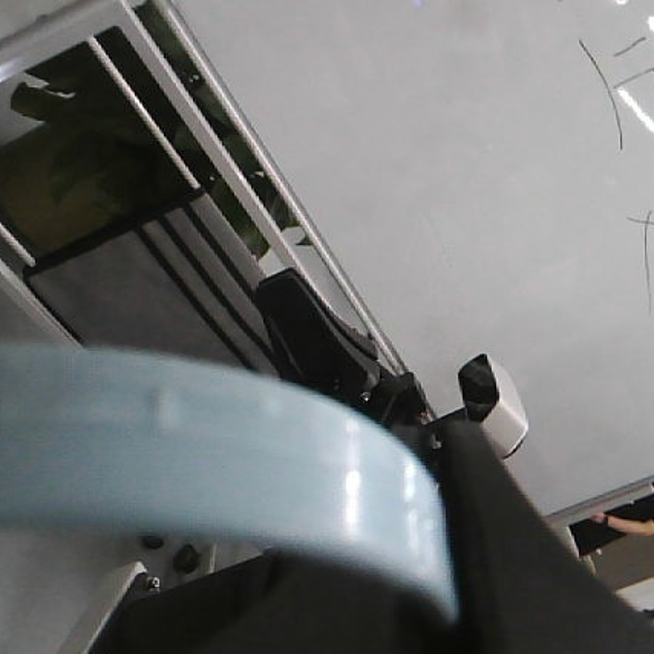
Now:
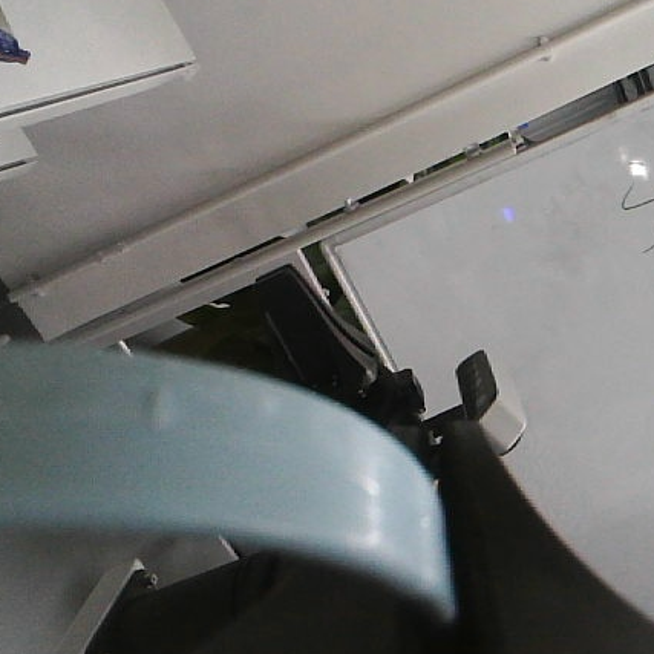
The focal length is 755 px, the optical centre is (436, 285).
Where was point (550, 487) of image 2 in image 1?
[453, 283]
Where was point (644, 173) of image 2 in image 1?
out of view
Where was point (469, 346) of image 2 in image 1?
[354, 126]
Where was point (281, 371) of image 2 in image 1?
moved
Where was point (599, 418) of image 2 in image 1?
[506, 205]
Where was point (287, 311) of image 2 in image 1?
moved
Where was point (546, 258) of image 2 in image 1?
[442, 9]
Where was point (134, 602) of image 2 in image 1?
moved
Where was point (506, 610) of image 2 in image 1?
on the gripper
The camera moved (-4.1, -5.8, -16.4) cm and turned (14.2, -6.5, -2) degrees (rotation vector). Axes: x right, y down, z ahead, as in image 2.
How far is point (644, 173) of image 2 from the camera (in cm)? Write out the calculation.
In image 1: out of view, so can't triangulate
Estimated depth ≈ 110.9 cm
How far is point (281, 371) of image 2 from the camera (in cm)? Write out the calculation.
In image 1: it moved, so can't triangulate
Estimated depth ≈ 40.3 cm
